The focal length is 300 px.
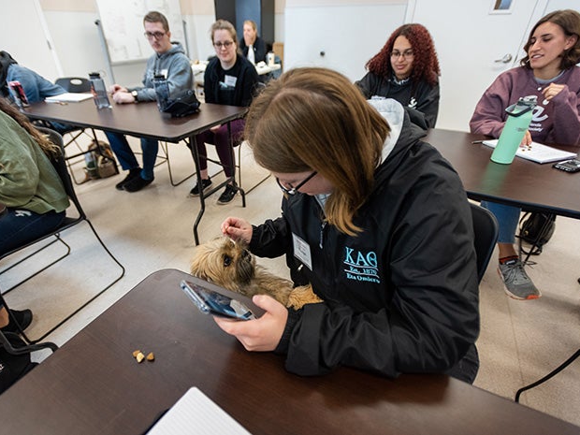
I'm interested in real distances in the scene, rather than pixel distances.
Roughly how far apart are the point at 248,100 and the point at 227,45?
0.49 meters

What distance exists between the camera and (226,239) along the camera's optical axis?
1.29 m

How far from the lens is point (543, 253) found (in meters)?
2.21

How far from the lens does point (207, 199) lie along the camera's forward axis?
2.87m

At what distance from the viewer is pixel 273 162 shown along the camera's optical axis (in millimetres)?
615

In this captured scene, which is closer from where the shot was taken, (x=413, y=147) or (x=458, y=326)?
(x=458, y=326)

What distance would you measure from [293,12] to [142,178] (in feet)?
10.5

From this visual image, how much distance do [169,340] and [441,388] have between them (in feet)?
1.70

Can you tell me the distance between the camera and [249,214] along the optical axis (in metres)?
2.64

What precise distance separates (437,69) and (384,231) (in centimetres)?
224

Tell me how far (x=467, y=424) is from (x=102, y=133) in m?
4.98

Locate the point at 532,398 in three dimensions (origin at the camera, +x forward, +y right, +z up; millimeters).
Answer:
(1356, 1036, -774)

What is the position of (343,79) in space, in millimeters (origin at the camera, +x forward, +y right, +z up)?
(591, 103, 269)

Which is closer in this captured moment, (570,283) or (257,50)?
(570,283)

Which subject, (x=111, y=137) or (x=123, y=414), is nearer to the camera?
(x=123, y=414)

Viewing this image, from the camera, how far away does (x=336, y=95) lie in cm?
54

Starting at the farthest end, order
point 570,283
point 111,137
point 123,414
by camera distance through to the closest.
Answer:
1. point 111,137
2. point 570,283
3. point 123,414

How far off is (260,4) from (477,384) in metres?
6.08

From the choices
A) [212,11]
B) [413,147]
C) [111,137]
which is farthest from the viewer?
[212,11]

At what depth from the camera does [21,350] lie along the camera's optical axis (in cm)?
114

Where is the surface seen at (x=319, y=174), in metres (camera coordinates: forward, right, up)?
(0.60, 0.06, 0.09)

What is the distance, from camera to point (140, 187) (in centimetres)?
298

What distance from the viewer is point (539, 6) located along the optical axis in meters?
3.09
